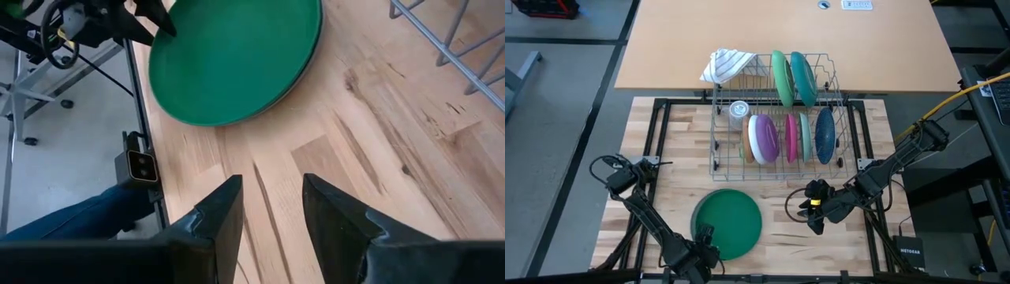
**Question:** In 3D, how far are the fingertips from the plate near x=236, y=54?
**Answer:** 28.3 centimeters.

